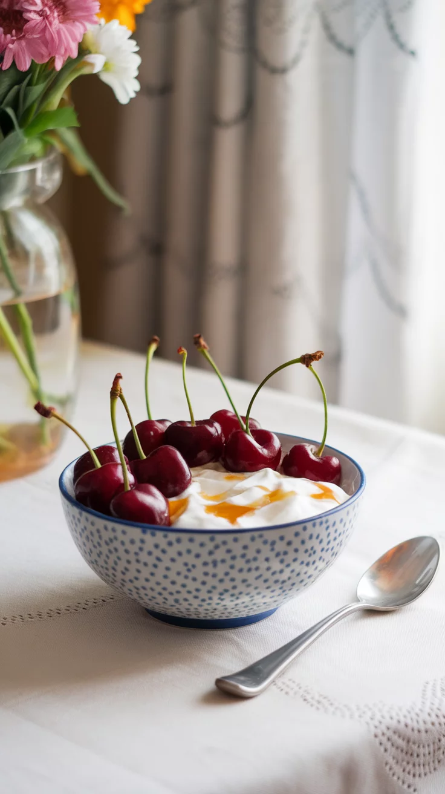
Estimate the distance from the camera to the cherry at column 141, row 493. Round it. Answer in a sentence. Along the camera's viewing axis, the cherry at column 141, row 493 is 53 cm out.
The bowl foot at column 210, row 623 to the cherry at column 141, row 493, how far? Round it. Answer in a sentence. The straight-line distance between the bowl foot at column 210, row 623 and the cherry at column 141, row 493 is 7 cm.
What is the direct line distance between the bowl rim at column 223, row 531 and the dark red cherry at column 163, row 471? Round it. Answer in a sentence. distance from the bowl rim at column 223, row 531 to the dark red cherry at column 163, row 471 is roughly 5 cm
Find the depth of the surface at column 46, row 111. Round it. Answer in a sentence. The scene depth at the surface at column 46, row 111 is 68 cm.
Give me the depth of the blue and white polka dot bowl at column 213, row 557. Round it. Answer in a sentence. Along the camera's viewing axis, the blue and white polka dot bowl at column 213, row 557 is 52 cm out.
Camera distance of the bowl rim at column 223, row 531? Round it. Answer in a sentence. The bowl rim at column 223, row 531 appears at a camera distance of 52 cm.
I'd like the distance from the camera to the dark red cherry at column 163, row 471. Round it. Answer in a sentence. The scene depth at the dark red cherry at column 163, row 471 is 55 cm.
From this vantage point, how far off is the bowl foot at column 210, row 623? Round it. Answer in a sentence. The bowl foot at column 210, row 623 sits 57 cm from the camera.
